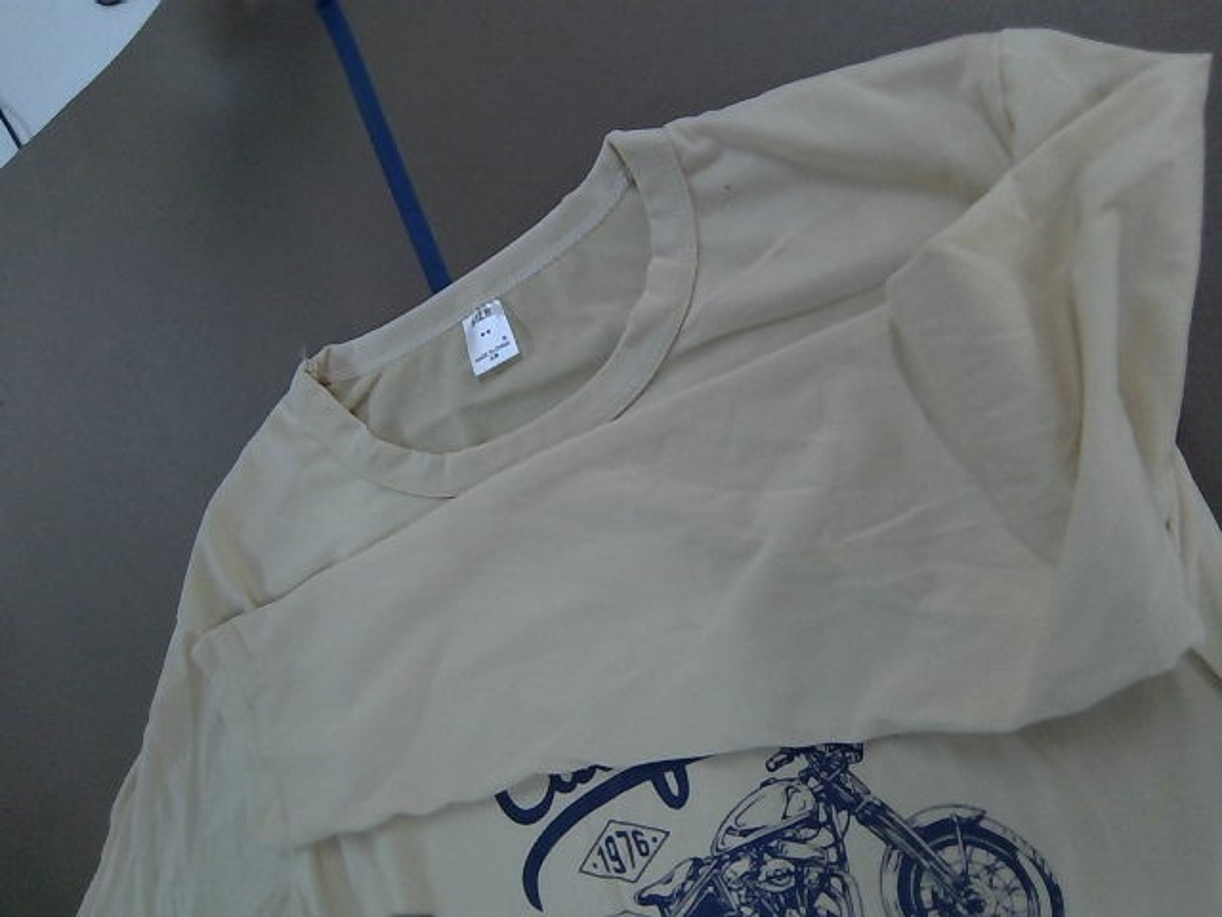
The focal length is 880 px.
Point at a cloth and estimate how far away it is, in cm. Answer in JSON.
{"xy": [821, 478], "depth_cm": 29.4}
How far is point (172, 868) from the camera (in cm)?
41.5
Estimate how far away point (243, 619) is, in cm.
39.2
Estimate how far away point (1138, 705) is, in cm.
25.7
